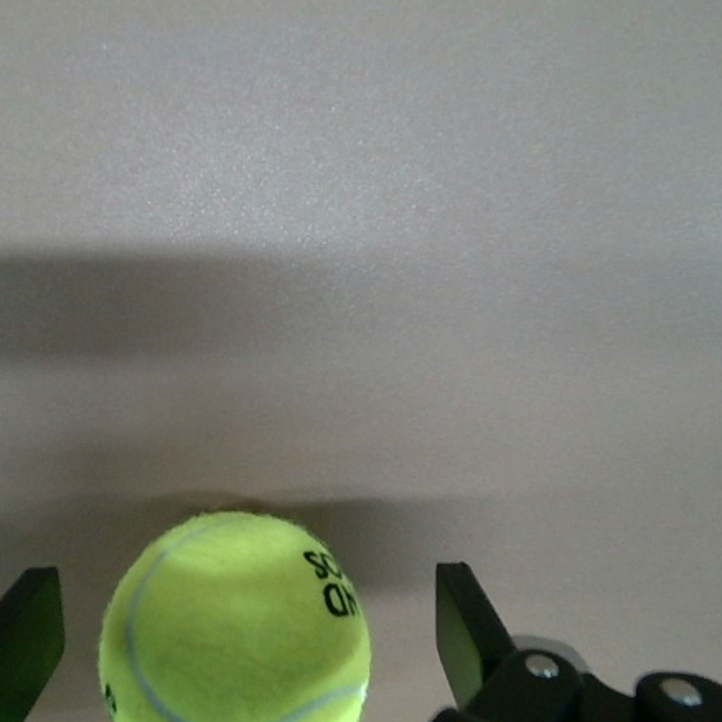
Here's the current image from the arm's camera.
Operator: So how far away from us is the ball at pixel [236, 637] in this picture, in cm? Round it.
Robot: 14
